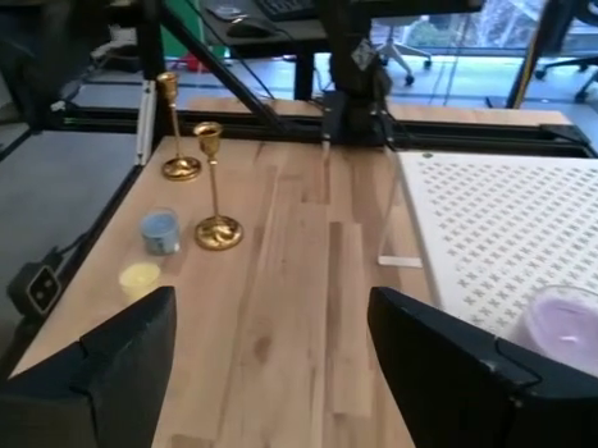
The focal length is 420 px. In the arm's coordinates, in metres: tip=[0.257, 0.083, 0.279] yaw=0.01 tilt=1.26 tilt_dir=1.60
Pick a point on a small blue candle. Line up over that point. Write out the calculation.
Small blue candle: at (161, 231)
Where the gripper would land: below the picture
Gap right in the picture ≈ -0.132 m
Gap up in the picture ≈ 0.347 m
Picture right, in the arm's axes = (cos(yaw), sin(yaw)) = (cos(0.01), sin(0.01)) = (1.000, 0.010)
Picture up, in the arm's axes = (-sin(yaw), cos(yaw)) = (-0.010, 1.000)
Move = gap right × picture right + gap up × picture up = -0.132 × (1.000, 0.010) + 0.347 × (-0.010, 1.000) = (-0.135, 0.346) m
Goal = tip + move = (0.257, 0.083) + (-0.135, 0.346) = (0.122, 0.429) m
Distance to move = √((-0.135)² + 0.346²) = 0.371 m
Already lined up (within 0.02 m)? 0.371 ≥ 0.02, so no
